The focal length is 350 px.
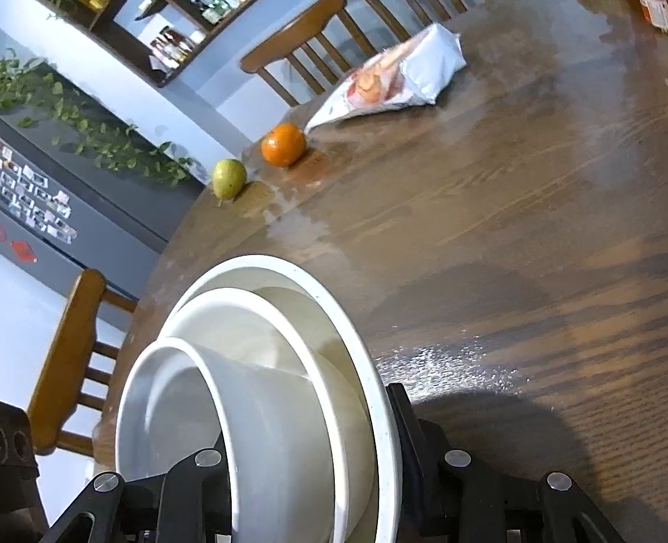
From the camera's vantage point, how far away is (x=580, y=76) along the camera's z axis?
0.690 feet

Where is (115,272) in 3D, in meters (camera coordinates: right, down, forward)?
(-0.974, -0.015, 1.343)

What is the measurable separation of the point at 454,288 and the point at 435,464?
133 millimetres

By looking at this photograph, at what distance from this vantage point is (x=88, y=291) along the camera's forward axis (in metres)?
0.65

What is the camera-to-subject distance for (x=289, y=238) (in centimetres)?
34.7

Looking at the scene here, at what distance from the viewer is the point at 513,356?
0.487ft

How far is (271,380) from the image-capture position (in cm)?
9.3

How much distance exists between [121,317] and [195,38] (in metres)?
1.37

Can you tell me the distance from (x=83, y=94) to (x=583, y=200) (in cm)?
167.3

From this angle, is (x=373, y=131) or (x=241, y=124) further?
(x=241, y=124)

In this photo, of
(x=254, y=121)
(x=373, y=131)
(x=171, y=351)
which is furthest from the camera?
(x=254, y=121)

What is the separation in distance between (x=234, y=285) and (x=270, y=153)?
0.35 meters

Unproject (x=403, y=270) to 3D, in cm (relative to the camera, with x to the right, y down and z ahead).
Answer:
(4.5, -0.1, 22.7)

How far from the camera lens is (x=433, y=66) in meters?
0.30

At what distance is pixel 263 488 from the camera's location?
0.07 meters

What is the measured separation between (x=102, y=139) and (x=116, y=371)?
1.08 metres

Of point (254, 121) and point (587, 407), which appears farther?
point (254, 121)

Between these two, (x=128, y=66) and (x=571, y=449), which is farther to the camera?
(x=128, y=66)

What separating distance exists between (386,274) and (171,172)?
56.25 inches

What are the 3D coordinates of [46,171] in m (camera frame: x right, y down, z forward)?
(-1.049, -0.400, 0.928)

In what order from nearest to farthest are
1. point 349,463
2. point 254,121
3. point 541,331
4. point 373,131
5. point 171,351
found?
1. point 349,463
2. point 171,351
3. point 541,331
4. point 373,131
5. point 254,121

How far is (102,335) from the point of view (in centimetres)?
163.0

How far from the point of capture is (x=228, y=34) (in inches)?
44.03
